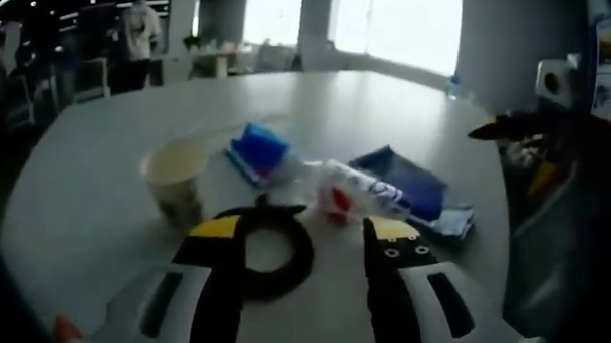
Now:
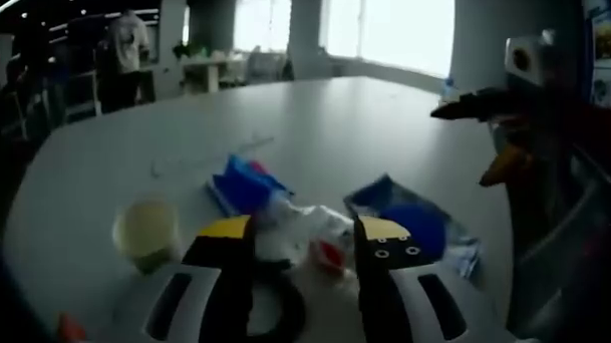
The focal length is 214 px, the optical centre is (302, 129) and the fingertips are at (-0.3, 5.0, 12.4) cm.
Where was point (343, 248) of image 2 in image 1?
[351, 191]
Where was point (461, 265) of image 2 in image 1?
[457, 224]
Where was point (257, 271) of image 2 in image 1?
[269, 217]
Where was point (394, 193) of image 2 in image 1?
[395, 161]
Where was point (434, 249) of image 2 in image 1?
[432, 212]
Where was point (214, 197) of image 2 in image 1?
[231, 158]
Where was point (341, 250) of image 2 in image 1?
[350, 193]
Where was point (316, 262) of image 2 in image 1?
[325, 209]
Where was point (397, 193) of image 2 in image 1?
[398, 162]
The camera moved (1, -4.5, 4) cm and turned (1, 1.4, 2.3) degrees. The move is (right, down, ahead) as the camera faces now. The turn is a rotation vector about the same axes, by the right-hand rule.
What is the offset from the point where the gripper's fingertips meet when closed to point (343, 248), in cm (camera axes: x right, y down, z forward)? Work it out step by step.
Match in image 1: (351, 191)
Lens distortion: too large to triangulate
Estimated depth ≈ 18.1 cm
Right of the camera ≈ 4.0 cm
Down from the camera ≈ 11.4 cm
Offset = (right, down, depth) − fingertips = (4.0, 11.4, 18.1) − (-0.3, 5.0, 12.4) = (4.3, 6.4, 5.7) cm
Between the fingers? no
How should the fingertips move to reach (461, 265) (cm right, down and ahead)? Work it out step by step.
Match in image 1: (457, 224)
Lens distortion: too large to triangulate
Estimated depth ≈ 16.2 cm
Right of the camera ≈ 19.0 cm
Down from the camera ≈ 16.2 cm
Offset = (right, down, depth) − fingertips = (19.0, 16.2, 16.2) − (-0.3, 5.0, 12.4) = (19.3, 11.2, 3.8) cm
Between the fingers? no
